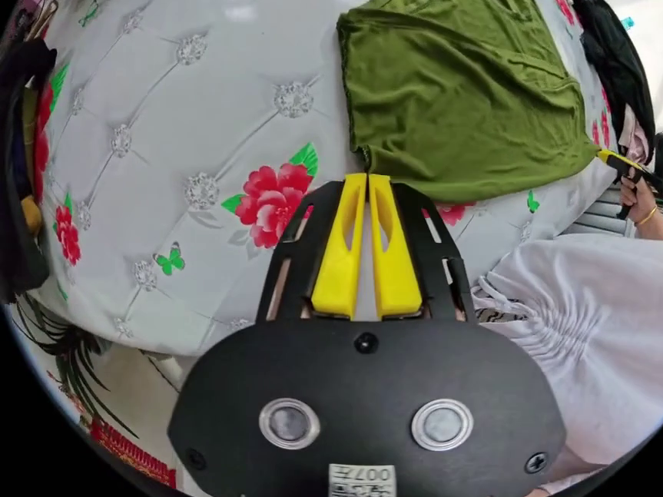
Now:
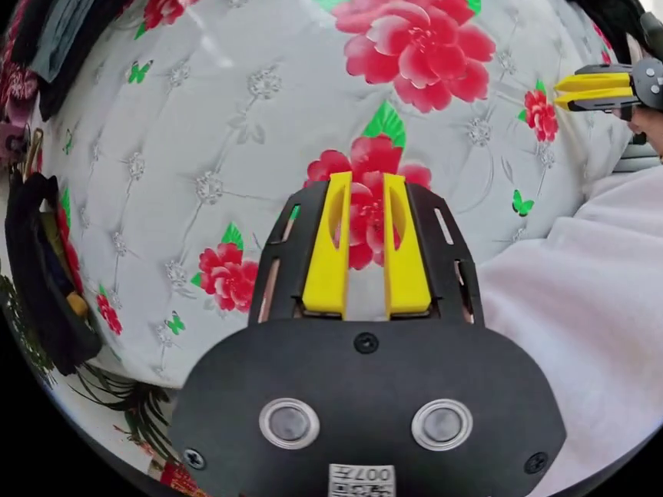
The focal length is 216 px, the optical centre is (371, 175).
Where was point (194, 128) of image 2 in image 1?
[293, 36]
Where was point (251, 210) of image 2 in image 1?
[338, 137]
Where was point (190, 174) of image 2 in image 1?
[271, 79]
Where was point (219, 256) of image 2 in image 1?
[278, 178]
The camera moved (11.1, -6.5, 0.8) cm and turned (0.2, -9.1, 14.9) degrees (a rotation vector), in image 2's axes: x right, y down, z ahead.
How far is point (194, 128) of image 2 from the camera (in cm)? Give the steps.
In image 1: (293, 36)
Lens distortion: too large to triangulate
Depth ≈ 18.4 cm
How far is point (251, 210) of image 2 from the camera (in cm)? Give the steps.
In image 1: (338, 137)
Lens distortion: too large to triangulate
Depth ≈ 19.3 cm
